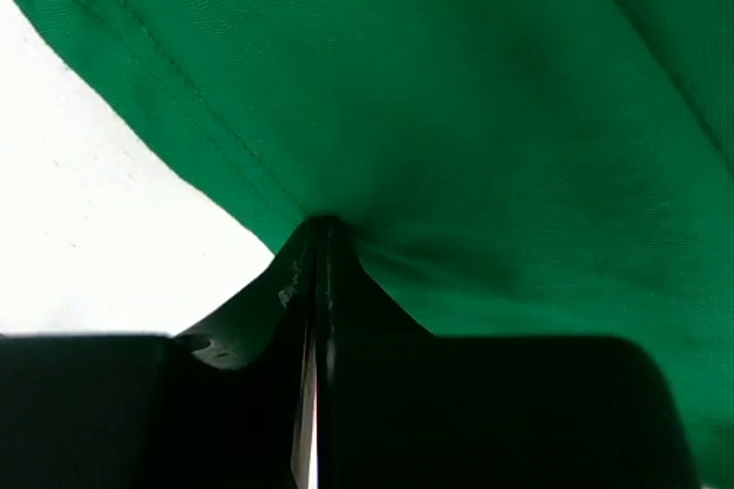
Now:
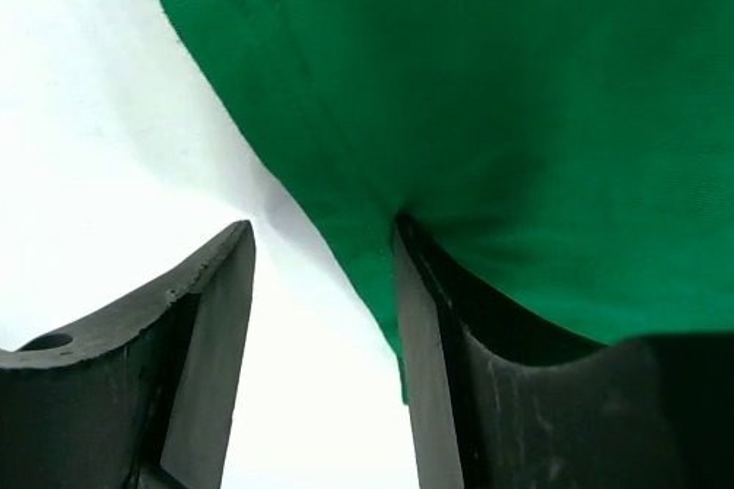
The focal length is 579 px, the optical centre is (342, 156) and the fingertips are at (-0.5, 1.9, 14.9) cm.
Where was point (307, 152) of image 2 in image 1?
[214, 161]
